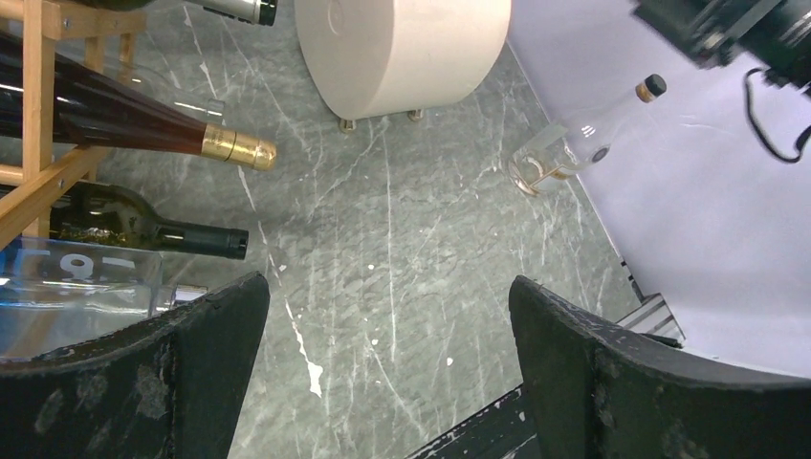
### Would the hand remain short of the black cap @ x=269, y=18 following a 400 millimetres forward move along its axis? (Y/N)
N

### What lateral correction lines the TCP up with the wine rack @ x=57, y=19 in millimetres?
Left by 203 millimetres

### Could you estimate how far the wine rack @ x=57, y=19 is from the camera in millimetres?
244 millimetres

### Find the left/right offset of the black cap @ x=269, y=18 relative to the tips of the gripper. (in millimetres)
Left by 104 millimetres

